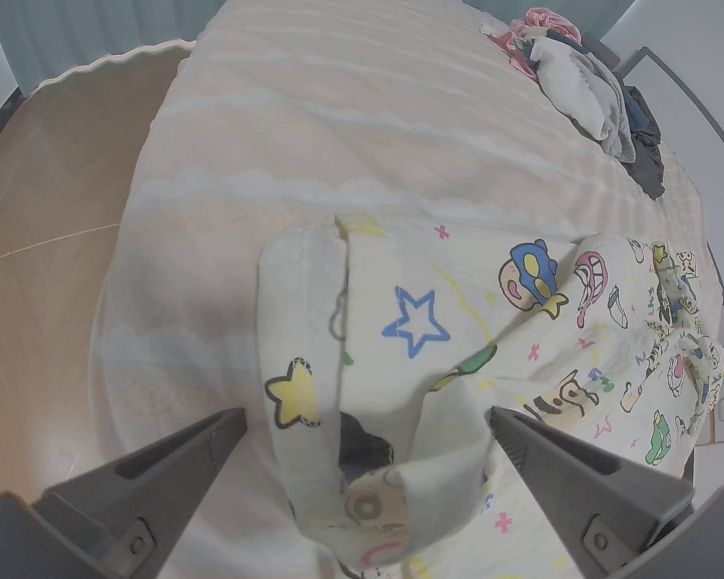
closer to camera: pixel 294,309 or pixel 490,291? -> Pixel 294,309
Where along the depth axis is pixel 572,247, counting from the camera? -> 5.6 in
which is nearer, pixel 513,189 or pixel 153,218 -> Pixel 153,218
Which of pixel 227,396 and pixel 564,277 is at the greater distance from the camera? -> Pixel 564,277
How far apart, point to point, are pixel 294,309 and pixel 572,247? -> 6.9 in
